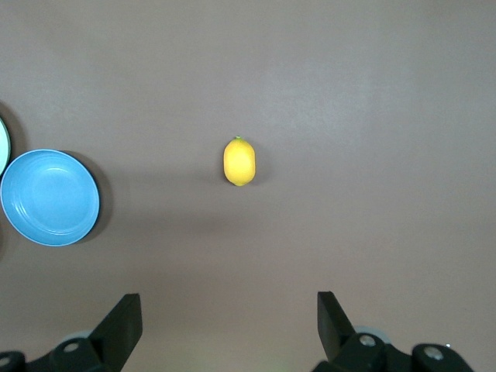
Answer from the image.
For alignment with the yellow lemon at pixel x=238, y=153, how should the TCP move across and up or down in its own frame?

0.2 in left, 3.0 in up

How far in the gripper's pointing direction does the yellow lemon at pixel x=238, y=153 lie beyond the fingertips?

15.4 in

